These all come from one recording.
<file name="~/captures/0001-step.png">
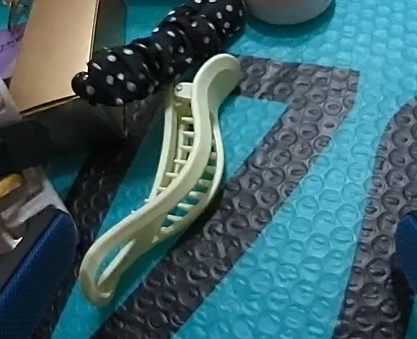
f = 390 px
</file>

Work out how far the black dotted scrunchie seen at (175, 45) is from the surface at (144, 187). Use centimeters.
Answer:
Looks like 6.1 centimeters.
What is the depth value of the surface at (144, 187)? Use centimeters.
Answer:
About 16.1 centimeters.
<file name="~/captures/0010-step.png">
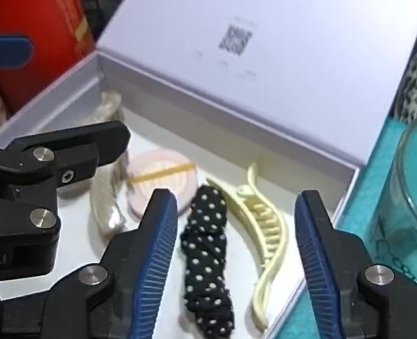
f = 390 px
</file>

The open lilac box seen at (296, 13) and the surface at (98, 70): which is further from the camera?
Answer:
The surface at (98, 70) is the farther one.
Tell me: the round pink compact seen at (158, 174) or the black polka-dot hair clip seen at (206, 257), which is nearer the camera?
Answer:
The black polka-dot hair clip is closer.
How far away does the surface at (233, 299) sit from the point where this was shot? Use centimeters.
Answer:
Somewhere near 23.2 centimeters.
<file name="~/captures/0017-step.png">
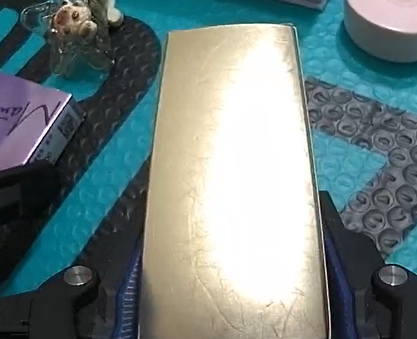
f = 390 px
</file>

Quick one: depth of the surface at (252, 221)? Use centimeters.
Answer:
Approximately 9.8 centimeters.
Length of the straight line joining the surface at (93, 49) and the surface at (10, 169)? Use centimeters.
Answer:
They're about 7.0 centimeters apart.
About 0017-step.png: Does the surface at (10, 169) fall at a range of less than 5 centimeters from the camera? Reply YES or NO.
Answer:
NO
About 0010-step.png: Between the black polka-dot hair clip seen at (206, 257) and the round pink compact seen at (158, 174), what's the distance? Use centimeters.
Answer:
I get 7.5 centimeters.
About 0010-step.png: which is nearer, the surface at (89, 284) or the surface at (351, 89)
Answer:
It looks like the surface at (89, 284) is nearer.
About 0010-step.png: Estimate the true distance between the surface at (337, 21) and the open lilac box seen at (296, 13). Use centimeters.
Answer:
About 2.8 centimeters.
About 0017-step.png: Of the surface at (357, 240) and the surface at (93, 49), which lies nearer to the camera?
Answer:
The nearer one is the surface at (357, 240).
